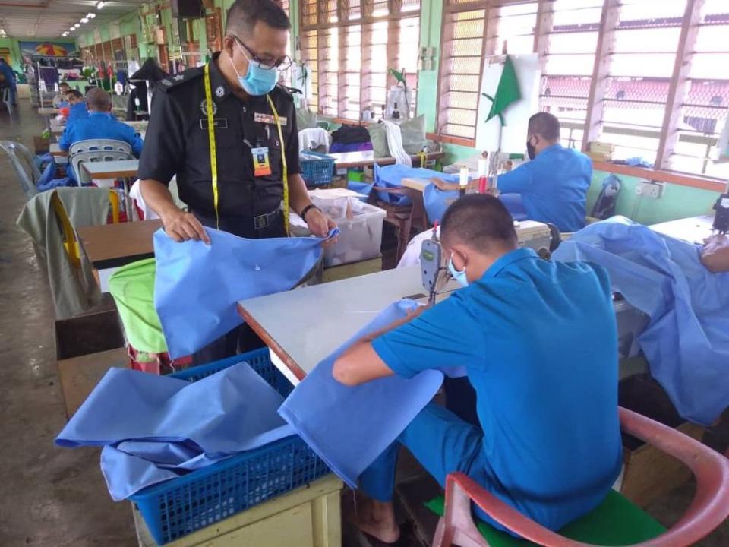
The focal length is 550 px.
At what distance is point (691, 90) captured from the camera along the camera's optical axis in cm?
398

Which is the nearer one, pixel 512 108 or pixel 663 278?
pixel 663 278

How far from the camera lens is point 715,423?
207 cm

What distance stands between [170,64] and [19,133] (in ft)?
11.6

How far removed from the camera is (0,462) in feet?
7.27

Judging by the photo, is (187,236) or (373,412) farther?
(187,236)

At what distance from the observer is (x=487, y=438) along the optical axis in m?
1.21

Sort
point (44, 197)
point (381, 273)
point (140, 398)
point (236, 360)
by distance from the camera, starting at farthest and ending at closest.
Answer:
point (44, 197)
point (381, 273)
point (236, 360)
point (140, 398)

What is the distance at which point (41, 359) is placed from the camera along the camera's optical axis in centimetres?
301

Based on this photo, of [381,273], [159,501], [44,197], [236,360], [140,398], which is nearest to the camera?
[159,501]

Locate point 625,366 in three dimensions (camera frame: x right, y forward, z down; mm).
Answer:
(1120, 2340, 399)

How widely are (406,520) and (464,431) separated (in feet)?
2.25

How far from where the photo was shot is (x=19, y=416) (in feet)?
8.24

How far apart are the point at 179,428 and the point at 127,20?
63.6 ft

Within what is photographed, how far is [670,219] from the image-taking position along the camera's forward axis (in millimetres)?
4125

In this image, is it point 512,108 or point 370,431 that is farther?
point 512,108

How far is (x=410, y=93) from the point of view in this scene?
6.48 m

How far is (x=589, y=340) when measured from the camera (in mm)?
1120

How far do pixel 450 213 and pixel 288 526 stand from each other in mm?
900

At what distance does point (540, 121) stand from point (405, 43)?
405 centimetres

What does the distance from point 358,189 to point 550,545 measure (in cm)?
401

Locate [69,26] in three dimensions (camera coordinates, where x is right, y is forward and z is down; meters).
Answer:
(-11.58, 21.39, -9.70)

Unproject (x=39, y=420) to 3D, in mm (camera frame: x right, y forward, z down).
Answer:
(-1478, 2482, 669)
